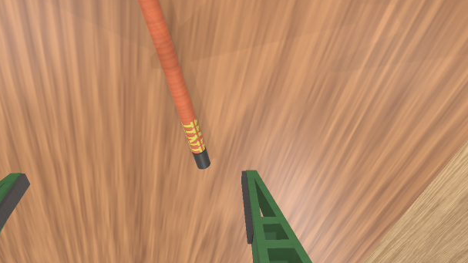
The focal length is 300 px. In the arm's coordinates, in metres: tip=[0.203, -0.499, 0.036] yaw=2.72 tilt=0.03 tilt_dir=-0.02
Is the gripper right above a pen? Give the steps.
Pen: at (159, 35)
Spot straight below the gripper: (161, 95)
Offset right in the picture ≈ 0.004 m
Offset up in the picture ≈ 0.032 m
Picture right, in the arm's axes = (cos(yaw), sin(yaw)) = (cos(2.72), sin(2.72)) = (-0.912, 0.409)
Picture up, in the arm's axes = (-sin(yaw), cos(yaw)) = (-0.409, -0.912)
Move = offset right × picture right + offset up × picture up = 0.004 × (-0.912, 0.409) + 0.032 × (-0.409, -0.912) = (-0.017, -0.028) m
Goal = tip + move = (0.203, -0.499) + (-0.017, -0.028) = (0.186, -0.527) m
Length of the move = √((-0.017)² + (-0.028)²) = 0.033 m
Lined up (within 0.02 m)? 0.033 ≥ 0.02, so no
